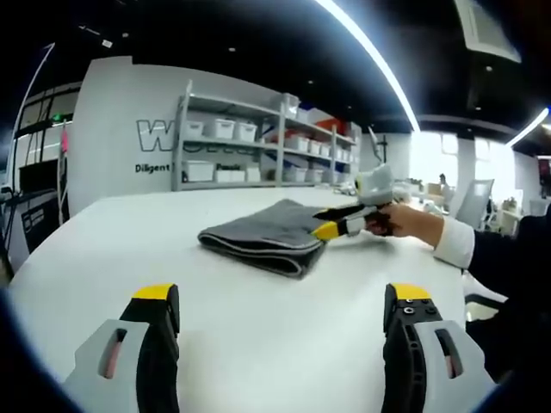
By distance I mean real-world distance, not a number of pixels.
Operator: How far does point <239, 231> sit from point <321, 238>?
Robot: 137 mm.
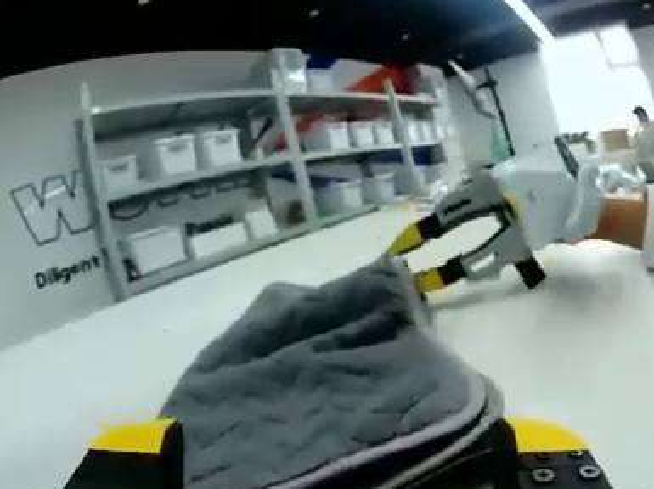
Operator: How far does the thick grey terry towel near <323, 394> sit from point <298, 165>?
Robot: 2721 mm.
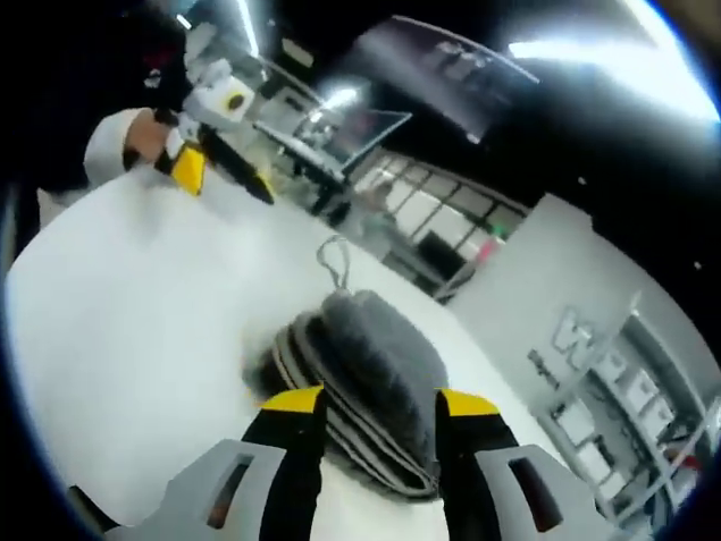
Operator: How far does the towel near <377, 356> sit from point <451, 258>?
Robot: 3878 mm.
